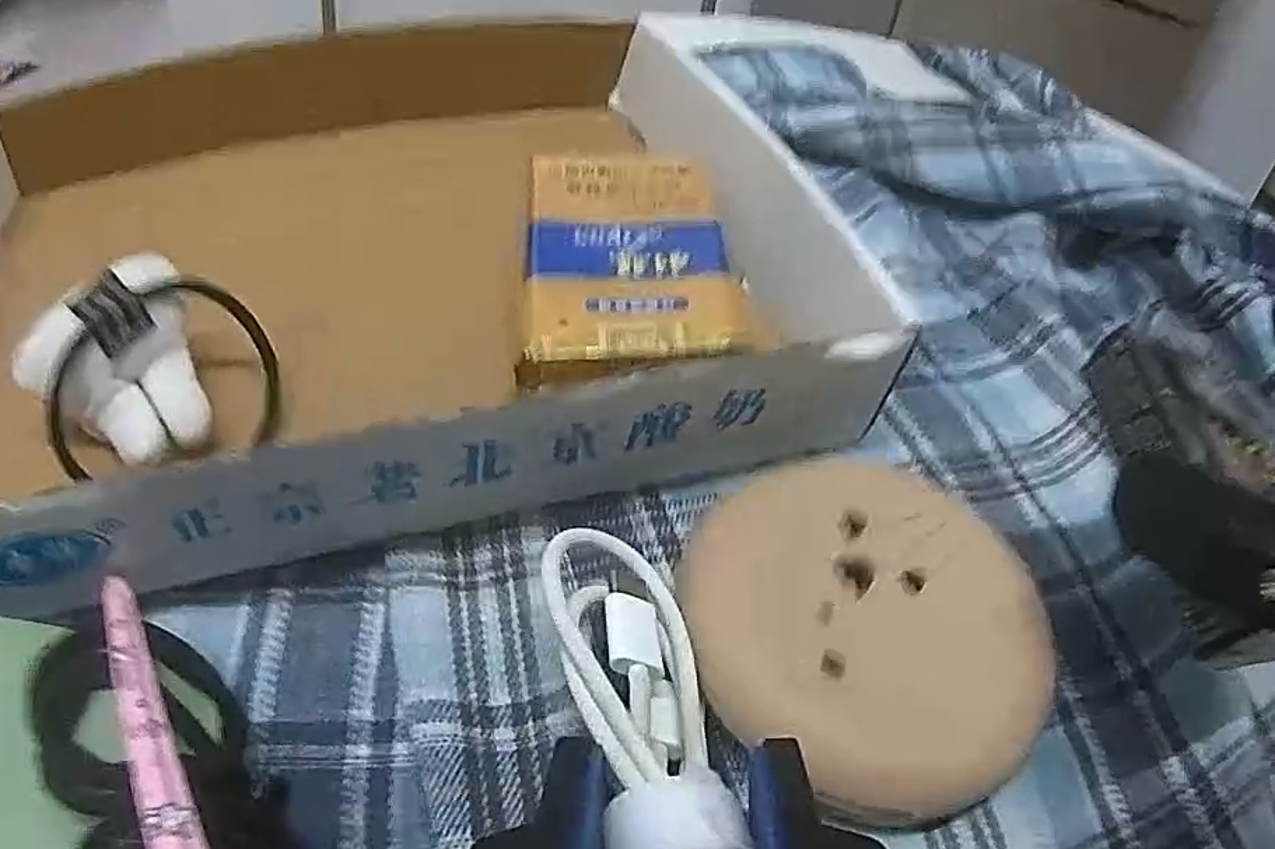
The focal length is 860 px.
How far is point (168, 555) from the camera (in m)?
0.144
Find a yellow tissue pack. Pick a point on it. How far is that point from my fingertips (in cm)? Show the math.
Where the fingertips would meet: at (673, 765), depth ≈ 13.1 cm
Yellow tissue pack: at (627, 270), depth ≈ 21.1 cm
Ahead = object depth − fingertip depth = 21.1 − 13.1 = 8.0 cm
Right of the fingertips ≈ -1.2 cm
Down from the fingertips ≈ -10.3 cm
Straight-line distance = √(ahead² + right² + down²) = √(8.0² + (-1.2)² + (-10.3)²) = 13.1 cm
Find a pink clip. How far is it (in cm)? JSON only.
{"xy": [158, 788], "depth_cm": 11.0}
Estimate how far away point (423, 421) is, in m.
0.144
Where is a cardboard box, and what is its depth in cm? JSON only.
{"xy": [452, 480], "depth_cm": 16.1}
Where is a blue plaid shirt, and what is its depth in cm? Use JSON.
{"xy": [424, 662], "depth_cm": 15.6}
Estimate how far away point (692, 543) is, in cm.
17.2
